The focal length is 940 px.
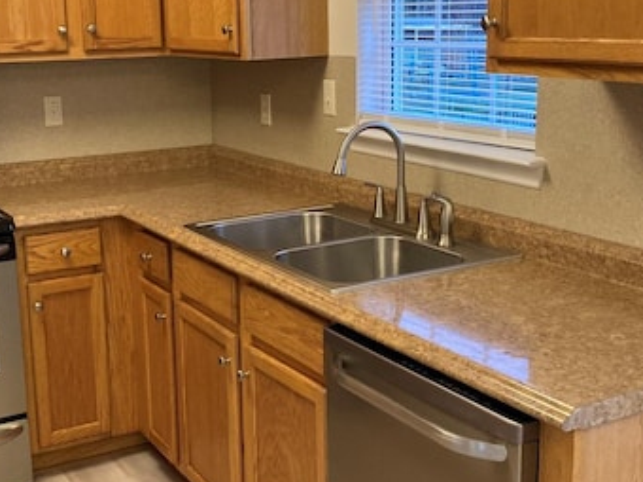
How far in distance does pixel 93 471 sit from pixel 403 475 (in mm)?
1627

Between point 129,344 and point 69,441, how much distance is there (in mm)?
369

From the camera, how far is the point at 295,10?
2.88 meters

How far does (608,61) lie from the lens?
1642mm

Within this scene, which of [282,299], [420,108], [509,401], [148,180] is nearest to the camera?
[509,401]

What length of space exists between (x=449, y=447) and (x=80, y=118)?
7.52 ft

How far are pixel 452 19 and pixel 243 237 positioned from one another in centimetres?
83

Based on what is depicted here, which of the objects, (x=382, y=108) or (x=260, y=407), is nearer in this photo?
(x=260, y=407)

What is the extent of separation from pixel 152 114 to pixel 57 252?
89 centimetres

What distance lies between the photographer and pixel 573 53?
5.57 ft

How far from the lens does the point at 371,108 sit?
2.87m

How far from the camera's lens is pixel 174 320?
2776 mm

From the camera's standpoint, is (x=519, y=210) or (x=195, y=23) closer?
(x=519, y=210)

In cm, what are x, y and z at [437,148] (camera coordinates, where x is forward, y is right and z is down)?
(257, 31, -25)

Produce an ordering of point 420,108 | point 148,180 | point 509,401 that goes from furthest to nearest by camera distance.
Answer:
1. point 148,180
2. point 420,108
3. point 509,401

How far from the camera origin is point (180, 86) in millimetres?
3652

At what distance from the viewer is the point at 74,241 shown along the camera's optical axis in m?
2.93

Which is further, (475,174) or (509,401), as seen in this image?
(475,174)

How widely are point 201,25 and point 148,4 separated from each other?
0.98 feet

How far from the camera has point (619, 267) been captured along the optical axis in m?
2.08

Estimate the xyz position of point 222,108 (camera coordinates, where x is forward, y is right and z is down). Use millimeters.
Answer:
(3625, -385, -512)

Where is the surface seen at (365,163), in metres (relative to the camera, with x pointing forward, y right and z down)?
(2.85, 0.13, -0.23)

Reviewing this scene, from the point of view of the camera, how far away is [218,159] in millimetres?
3670
